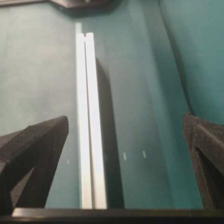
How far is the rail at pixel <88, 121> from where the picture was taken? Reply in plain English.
The rail at pixel <88, 121> lies at roughly 44.2 cm from the camera.
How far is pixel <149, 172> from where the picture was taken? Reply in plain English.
Pixel <149, 172> lies at roughly 43.9 cm from the camera.
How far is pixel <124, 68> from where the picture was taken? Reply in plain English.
Pixel <124, 68> lies at roughly 56.9 cm from the camera.
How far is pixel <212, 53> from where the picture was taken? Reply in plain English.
Pixel <212, 53> lies at roughly 57.9 cm from the camera.
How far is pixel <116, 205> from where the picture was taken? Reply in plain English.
Pixel <116, 205> lies at roughly 41.3 cm from the camera.
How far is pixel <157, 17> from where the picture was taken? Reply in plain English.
Pixel <157, 17> lies at roughly 65.6 cm from the camera.
